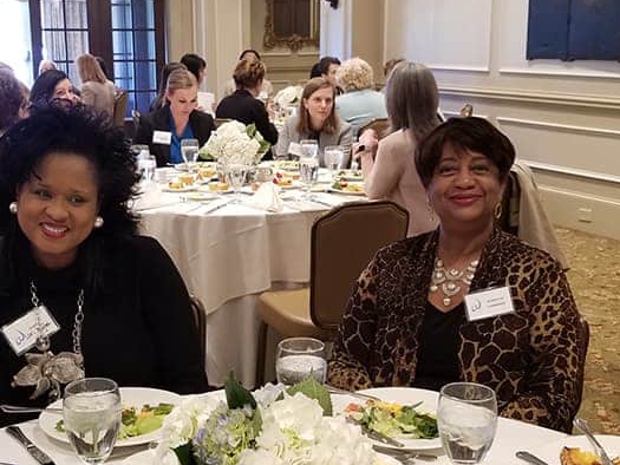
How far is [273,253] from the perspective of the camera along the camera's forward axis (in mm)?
4048

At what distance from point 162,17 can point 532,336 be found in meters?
10.5

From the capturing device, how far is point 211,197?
4.31 metres

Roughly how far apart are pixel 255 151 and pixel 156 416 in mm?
3058

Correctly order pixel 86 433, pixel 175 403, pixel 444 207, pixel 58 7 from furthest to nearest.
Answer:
1. pixel 58 7
2. pixel 444 207
3. pixel 175 403
4. pixel 86 433

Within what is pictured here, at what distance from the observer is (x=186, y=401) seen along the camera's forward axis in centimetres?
109

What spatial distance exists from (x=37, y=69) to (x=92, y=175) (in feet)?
32.2

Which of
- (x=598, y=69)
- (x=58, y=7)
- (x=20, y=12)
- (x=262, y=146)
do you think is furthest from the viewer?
(x=20, y=12)

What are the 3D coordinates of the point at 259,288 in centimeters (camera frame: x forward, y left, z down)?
(398, 22, 25)

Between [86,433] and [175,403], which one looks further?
[175,403]

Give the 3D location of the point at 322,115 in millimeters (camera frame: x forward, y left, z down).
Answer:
(5809, -82, -745)

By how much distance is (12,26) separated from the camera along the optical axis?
49.3ft

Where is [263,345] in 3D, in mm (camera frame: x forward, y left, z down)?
(4073, 206, 504)

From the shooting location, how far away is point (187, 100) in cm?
561

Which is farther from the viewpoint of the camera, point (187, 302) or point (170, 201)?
point (170, 201)

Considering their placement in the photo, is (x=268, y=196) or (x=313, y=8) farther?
(x=313, y=8)

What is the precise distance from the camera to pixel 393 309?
229cm

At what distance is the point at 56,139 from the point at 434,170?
92 cm

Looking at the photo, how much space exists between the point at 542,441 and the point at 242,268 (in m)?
2.43

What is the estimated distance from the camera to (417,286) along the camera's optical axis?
226 cm

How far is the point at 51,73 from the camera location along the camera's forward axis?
610 cm

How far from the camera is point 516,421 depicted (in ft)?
5.80

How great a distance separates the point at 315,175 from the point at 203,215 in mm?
970
